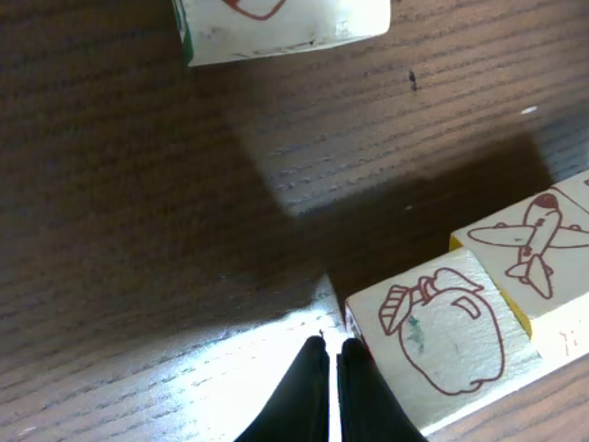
Q: In order to align with the red drawing at (418, 309), should the arm translate left or right?
A: For the red drawing at (418, 309), it's right.
Q: On the wrist camera, does the arm need to shift up or down to be pointed dead at the red drawing at (418, 309)?
A: Shift up, then it points at the red drawing at (418, 309).
Q: Could you estimate how far the red drawing at (418, 309) is from the camera?
A: Looks like 8.6 centimetres.
